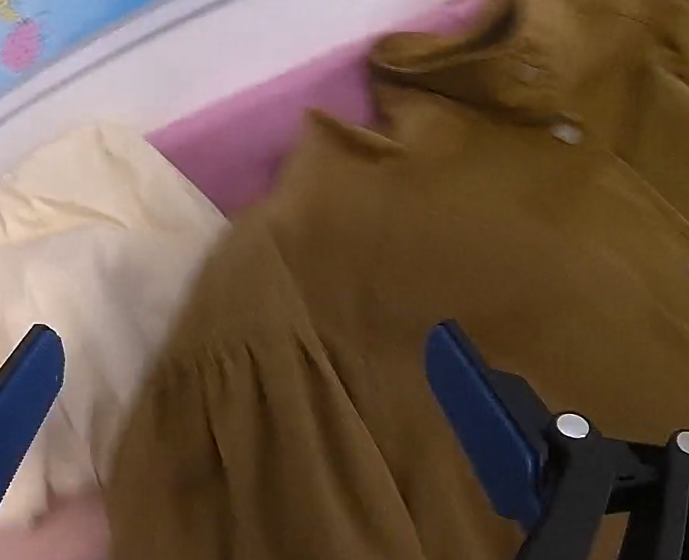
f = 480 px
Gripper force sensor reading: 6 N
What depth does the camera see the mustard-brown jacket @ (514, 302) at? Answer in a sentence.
The range from the camera to the mustard-brown jacket @ (514, 302) is 7.9 inches.
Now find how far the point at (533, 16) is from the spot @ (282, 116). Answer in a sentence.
Measured point to point, the spot @ (282, 116) and the point at (533, 16) are 8.3 inches apart.
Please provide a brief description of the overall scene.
A brown garment with a collar and gathered fabric fills much of the view, with a cream-coloured fabric item beside it. Pink and white surfaces are visible behind them, along with a blue patterned area in the upper left corner. The fingers of a gripper extend into the lower part of the view.
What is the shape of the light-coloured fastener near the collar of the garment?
Small and round
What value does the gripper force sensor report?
6 N
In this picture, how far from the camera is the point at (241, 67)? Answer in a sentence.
In camera coordinates, the point at (241, 67) has a depth of 13.7 inches.
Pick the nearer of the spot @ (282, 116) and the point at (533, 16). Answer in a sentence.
Looking at the spot @ (282, 116) and the point at (533, 16), the camera sits closer to the point at (533, 16).
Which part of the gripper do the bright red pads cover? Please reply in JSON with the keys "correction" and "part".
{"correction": "The pads are blue, not red.", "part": "the fingers"}
